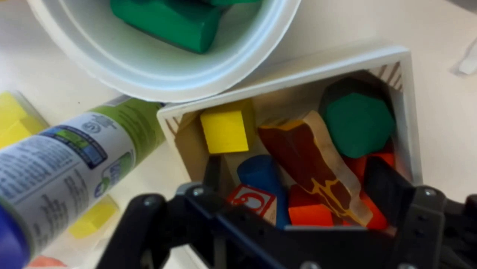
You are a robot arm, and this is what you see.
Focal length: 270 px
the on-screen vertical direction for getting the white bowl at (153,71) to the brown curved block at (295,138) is down
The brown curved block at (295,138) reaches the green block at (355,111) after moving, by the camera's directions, 3.1cm right, 1.5cm up and 1.2cm back.
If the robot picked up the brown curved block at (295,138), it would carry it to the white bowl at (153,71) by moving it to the left in the frame.
